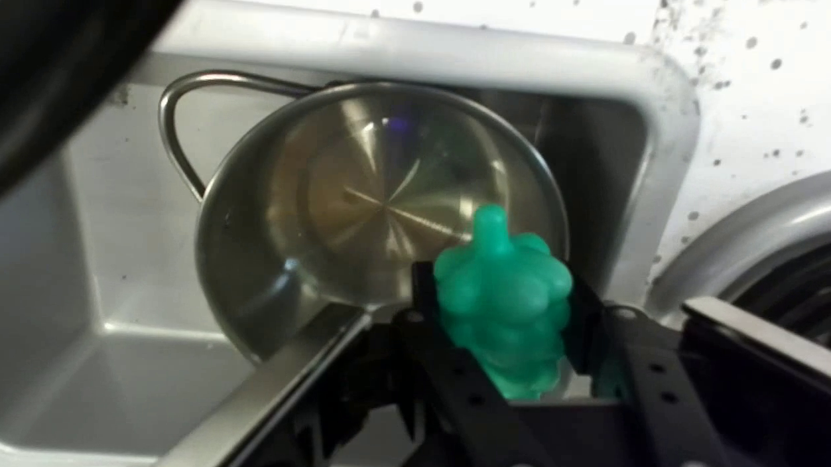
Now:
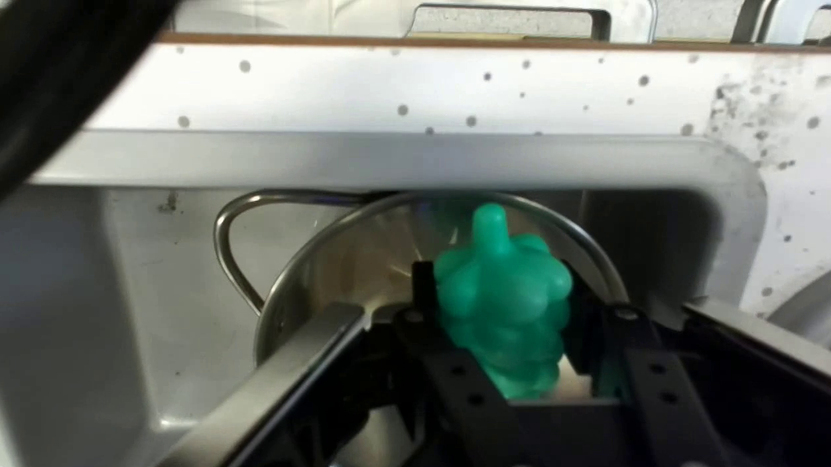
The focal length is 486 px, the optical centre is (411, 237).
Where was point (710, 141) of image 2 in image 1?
[651, 52]
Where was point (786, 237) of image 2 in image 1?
[716, 161]
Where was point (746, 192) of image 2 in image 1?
[681, 109]
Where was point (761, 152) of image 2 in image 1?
[698, 69]
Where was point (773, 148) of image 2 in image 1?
[711, 66]
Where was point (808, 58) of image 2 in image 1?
out of view
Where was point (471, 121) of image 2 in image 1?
[417, 6]
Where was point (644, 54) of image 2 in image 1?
out of view
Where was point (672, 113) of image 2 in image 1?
[616, 17]
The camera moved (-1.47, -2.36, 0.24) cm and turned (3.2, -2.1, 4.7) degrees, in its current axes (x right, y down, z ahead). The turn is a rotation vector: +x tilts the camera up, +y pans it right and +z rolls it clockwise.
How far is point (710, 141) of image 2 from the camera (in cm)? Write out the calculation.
In image 1: (651, 52)
Lens distortion: small
Corrected for the turn = (651, 52) rotated by (-3.2, 2.1, -4.7) degrees = (653, 60)
Parallax in y = 60 - 141 = -81 px
Pixels from centre = 60 - 237 = -177 px
Depth = (focal length * move down - pixels from centre * move ahead) / parallax = (486 * (-2.36) - (-177) * 0.24) / (-81) = (-1146.96 - (-42.48)) / (-81) = -1104.48 / (-81) = 13.6 cm
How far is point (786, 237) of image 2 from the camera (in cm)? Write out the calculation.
In image 1: (716, 161)
Lens distortion: small
Corrected for the turn = (716, 161) rotated by (-3.2, 2.1, -4.7) degrees = (732, 161)
Parallax in y = 161 - 237 = -76 px
Pixels from centre = 161 - 237 = -76 px
Depth = (focal length * move down - pixels from centre * move ahead) / parallax = (486 * (-2.36) - (-76) * 0.24) / (-76) = (-1146.96 - (-18.24)) / (-76) = -1128.72 / (-76) = 14.9 cm
